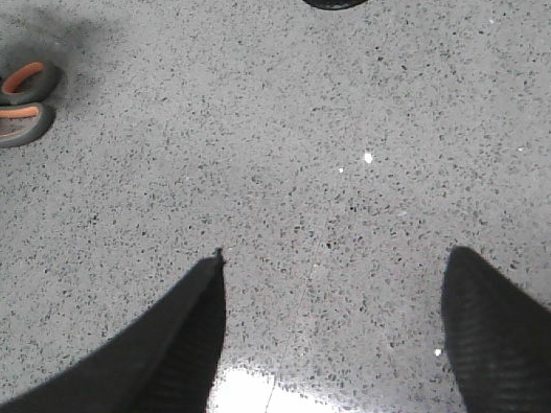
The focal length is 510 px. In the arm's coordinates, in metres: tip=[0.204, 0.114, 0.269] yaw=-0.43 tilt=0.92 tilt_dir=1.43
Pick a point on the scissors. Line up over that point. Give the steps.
Scissors: pixel (16, 101)
Where the gripper would land: (454, 361)
Gap right in the picture ≈ -0.317 m
Gap up in the picture ≈ 0.214 m
Picture right, in the arm's axes = (cos(yaw), sin(yaw)) = (cos(-0.43), sin(-0.43)) = (0.909, -0.417)
Picture up, in the arm's axes = (-sin(yaw), cos(yaw)) = (0.417, 0.909)
Move = gap right * picture right + gap up * picture up = -0.317 * (0.909, -0.417) + 0.214 * (0.417, 0.909) = (-0.199, 0.327) m
New position = tip + move = (0.204, 0.114) + (-0.199, 0.327) = (0.005, 0.441) m
Length of the move = sqrt((-0.199)^2 + 0.327^2) = 0.383 m
Already lined up (within 0.02 m)? 0.383 >= 0.02, so no
